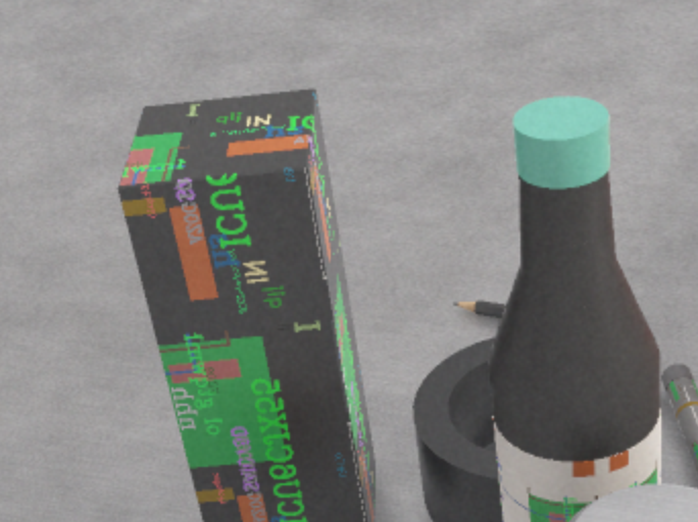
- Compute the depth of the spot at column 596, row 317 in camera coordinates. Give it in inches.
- 18.5 inches
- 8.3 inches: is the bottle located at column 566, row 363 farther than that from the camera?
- yes
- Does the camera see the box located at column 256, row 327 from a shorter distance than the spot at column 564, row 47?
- yes
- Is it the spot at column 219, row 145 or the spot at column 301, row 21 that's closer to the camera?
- the spot at column 219, row 145
